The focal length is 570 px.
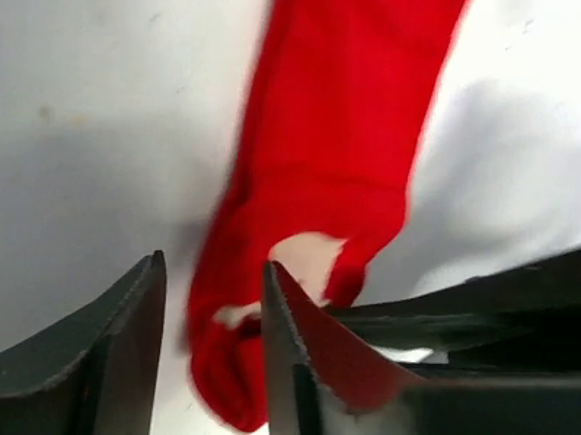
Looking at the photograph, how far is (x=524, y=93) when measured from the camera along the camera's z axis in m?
0.289

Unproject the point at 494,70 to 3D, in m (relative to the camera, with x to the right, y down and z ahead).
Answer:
(0.090, -0.065, 0.260)

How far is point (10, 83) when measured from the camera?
11.5 centimetres

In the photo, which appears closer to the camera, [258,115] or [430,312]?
[258,115]

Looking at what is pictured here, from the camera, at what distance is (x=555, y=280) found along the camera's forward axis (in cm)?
19.0

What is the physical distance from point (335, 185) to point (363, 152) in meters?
0.016

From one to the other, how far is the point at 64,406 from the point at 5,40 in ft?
0.275

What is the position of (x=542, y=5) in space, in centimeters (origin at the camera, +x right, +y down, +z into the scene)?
(11.4, -9.7, 26.6)

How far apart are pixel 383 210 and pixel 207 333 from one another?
79mm

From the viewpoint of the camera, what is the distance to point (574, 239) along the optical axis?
1.462ft

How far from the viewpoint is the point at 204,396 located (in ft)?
0.597

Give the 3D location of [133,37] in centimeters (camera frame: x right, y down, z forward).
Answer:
(-3.7, -4.3, 13.1)

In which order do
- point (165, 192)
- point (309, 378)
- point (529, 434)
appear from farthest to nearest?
point (165, 192), point (309, 378), point (529, 434)

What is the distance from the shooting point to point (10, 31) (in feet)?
0.364

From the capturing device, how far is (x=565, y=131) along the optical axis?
1.139 ft

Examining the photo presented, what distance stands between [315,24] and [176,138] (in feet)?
0.176

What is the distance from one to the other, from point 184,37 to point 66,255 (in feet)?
0.207

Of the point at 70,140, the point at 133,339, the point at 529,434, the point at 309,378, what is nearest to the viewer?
the point at 529,434

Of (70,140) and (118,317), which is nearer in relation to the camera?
(118,317)

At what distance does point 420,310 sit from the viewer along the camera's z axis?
0.203 meters

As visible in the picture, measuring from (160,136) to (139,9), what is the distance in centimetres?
3.3

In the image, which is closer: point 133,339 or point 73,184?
point 133,339

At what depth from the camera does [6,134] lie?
119 mm
